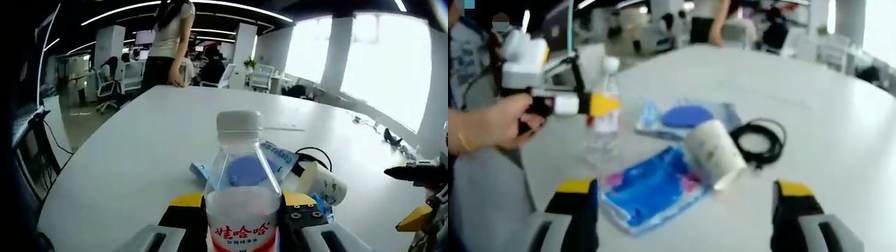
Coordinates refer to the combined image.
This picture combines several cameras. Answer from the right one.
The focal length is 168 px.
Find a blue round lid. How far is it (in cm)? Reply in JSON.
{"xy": [687, 116], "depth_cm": 36.1}
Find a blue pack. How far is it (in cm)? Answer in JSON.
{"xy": [649, 187], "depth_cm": 20.1}
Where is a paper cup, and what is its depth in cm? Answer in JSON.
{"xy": [712, 152], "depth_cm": 20.8}
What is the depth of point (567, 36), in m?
0.480
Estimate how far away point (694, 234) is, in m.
0.162
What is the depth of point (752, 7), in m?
2.547
